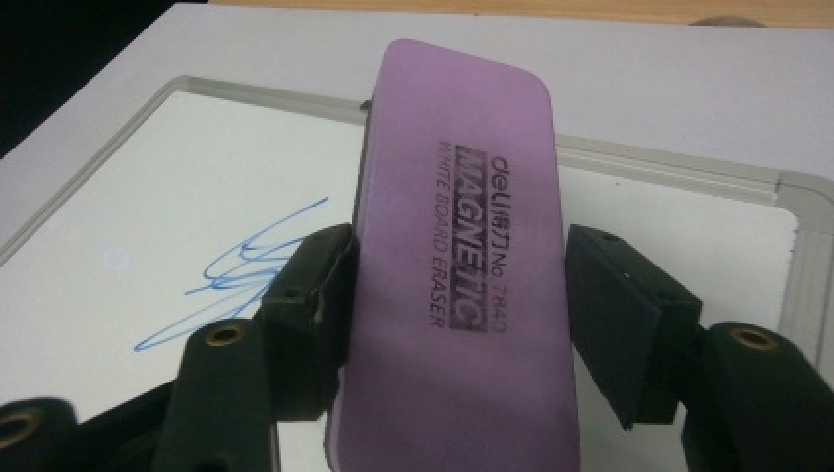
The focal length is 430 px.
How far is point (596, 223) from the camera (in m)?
0.181
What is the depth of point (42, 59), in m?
0.528
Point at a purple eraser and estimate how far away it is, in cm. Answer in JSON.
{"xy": [455, 404], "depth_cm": 8.0}
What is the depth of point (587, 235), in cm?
9.1
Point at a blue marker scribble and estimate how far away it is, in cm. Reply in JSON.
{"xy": [238, 274], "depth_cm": 22.7}
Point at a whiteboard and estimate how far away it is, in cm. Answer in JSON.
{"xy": [154, 250], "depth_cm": 25.9}
